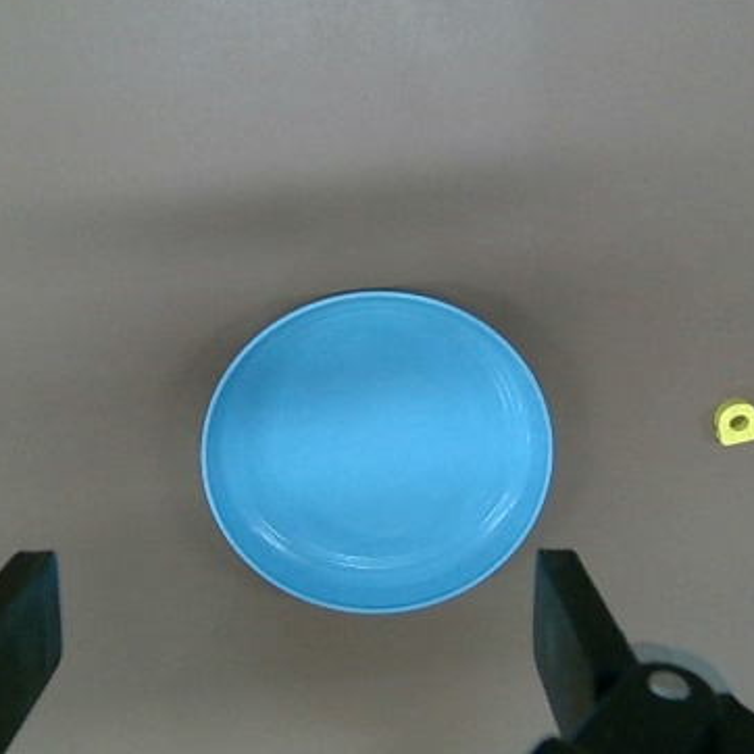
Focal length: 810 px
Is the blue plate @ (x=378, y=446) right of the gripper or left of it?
Right
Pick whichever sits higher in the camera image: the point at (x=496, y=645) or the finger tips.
The finger tips
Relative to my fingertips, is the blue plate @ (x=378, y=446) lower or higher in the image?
Higher
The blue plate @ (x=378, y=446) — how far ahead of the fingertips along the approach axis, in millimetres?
303 mm
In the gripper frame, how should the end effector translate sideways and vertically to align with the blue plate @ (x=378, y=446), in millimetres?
Right by 26 mm; down by 72 mm
